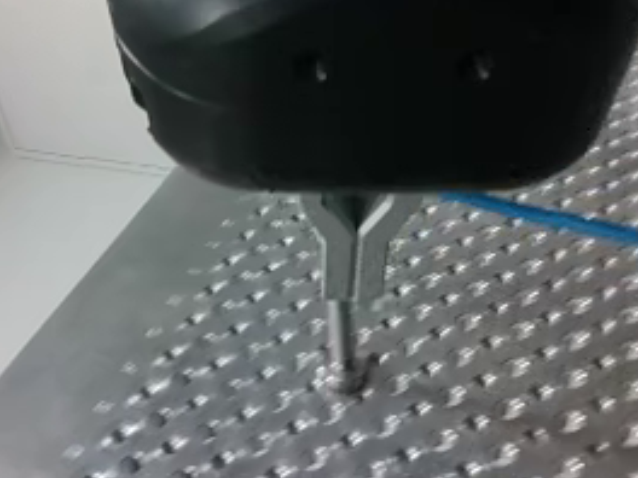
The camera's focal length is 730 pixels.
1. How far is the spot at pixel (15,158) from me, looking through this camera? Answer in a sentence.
It's roughly 1.838 meters from the lens.
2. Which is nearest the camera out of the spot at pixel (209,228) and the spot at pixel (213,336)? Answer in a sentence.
The spot at pixel (213,336) is closer.
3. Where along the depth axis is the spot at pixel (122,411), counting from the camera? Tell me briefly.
Maybe 0.273 meters.
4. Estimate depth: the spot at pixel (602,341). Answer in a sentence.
It's about 0.289 meters away.
